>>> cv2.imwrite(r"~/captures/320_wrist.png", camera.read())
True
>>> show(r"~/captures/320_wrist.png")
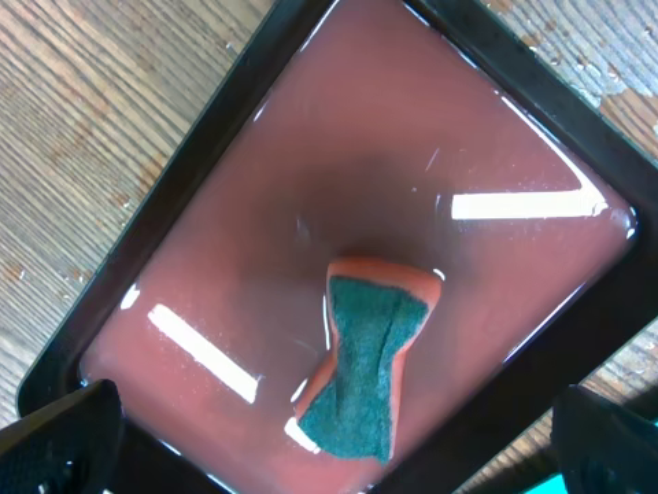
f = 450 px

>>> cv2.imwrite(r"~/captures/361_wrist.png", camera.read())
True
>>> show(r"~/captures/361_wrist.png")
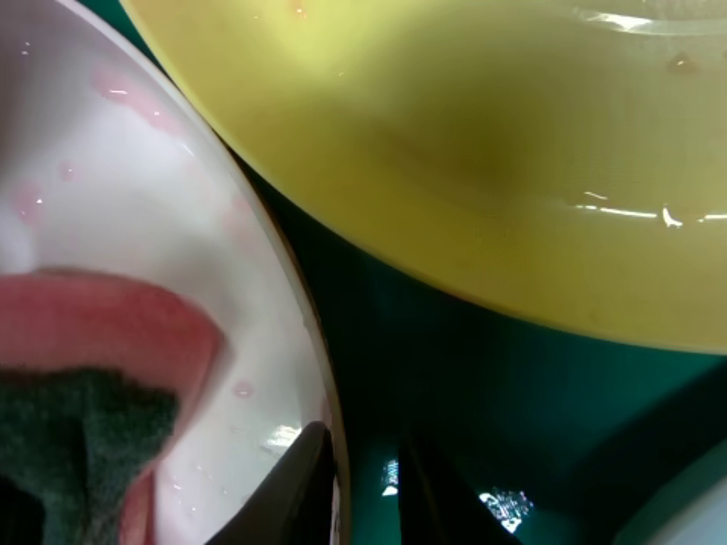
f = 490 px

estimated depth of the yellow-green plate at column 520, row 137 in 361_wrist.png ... 3 inches
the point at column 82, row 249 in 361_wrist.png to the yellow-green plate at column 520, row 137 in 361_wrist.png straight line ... 4 inches
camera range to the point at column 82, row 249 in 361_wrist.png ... 4 inches
